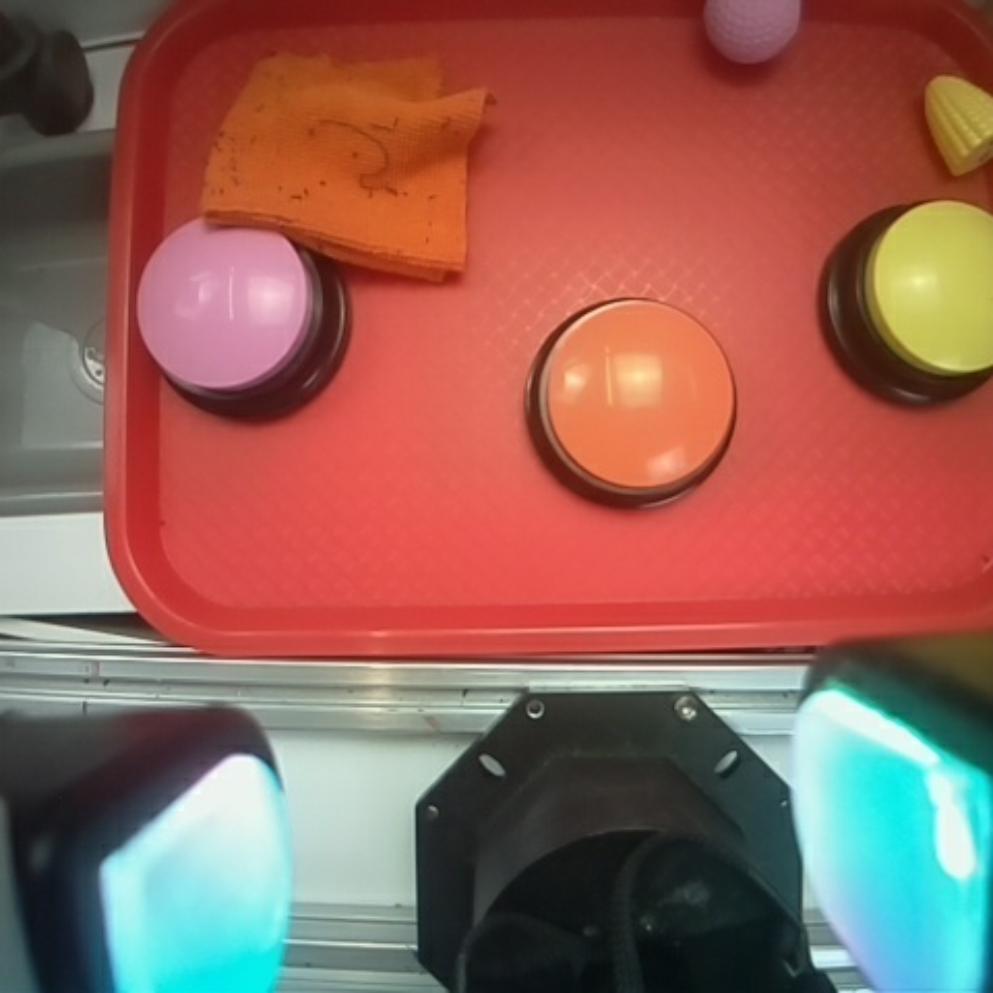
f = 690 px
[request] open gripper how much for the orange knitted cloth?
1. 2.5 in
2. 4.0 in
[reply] 2. 4.0 in
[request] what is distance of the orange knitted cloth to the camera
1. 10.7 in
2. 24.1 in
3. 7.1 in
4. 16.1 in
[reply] 1. 10.7 in
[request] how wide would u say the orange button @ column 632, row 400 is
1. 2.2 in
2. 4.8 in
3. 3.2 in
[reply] 3. 3.2 in
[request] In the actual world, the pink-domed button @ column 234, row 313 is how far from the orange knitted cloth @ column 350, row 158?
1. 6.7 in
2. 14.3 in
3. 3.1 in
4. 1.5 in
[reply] 3. 3.1 in
